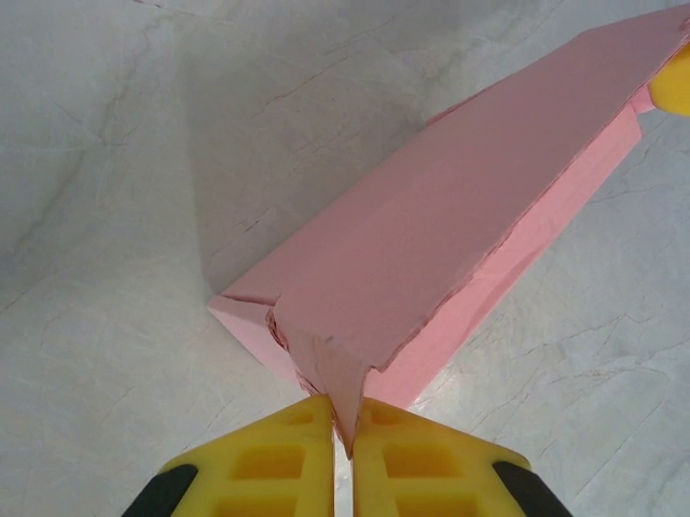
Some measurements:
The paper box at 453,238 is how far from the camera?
about 8.6 centimetres
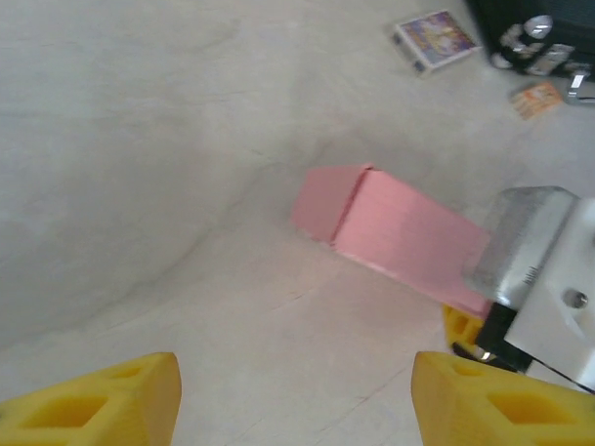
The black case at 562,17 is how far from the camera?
about 39.7 centimetres
